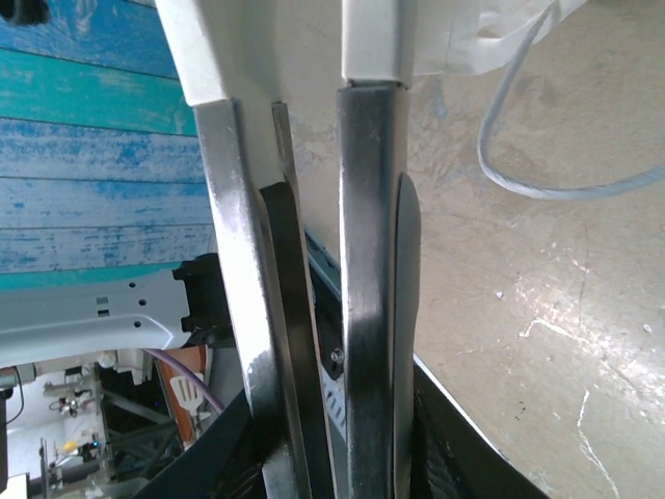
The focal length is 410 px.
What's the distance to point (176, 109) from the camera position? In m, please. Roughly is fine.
Close to 0.59 metres.
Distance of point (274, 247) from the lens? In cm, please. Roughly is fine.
Looks like 7 centimetres.
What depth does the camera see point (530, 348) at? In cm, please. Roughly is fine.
The camera is 25 centimetres from point (530, 348).
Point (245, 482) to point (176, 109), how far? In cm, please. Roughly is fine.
About 61 centimetres apart.
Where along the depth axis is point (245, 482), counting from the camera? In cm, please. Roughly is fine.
Its depth is about 7 centimetres.
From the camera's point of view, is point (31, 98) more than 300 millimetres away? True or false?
True.
